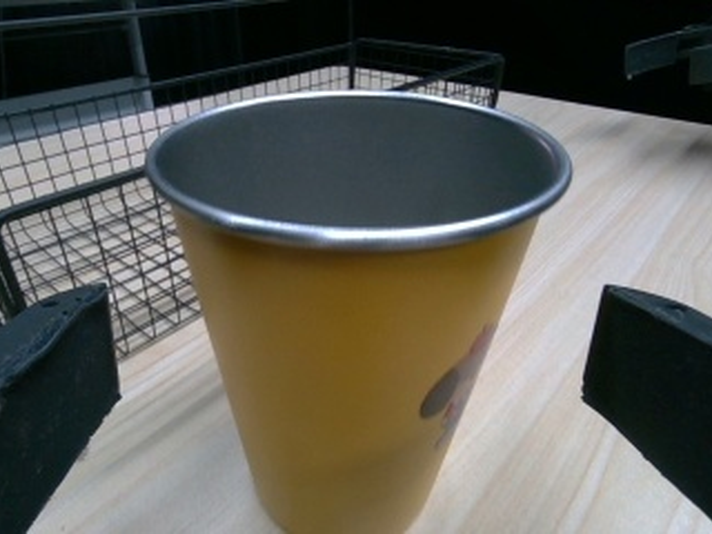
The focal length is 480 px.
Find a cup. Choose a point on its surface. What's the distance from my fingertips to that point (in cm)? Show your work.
Where the fingertips would meet: pixel (348, 299), depth ≈ 11.4 cm
Cup: pixel (361, 199), depth ≈ 14.5 cm
Forward = object depth - fingertip depth = 14.5 - 11.4 = 3.1 cm
Right of the fingertips ≈ 0.7 cm
Down from the fingertips ≈ -2.8 cm
Straight-line distance = √(forward² + right² + down²) = √(3.1² + 0.7² + (-2.8)²) = 4.2 cm
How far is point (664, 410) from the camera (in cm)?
7.5
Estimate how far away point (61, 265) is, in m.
0.271
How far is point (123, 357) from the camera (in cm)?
21.3
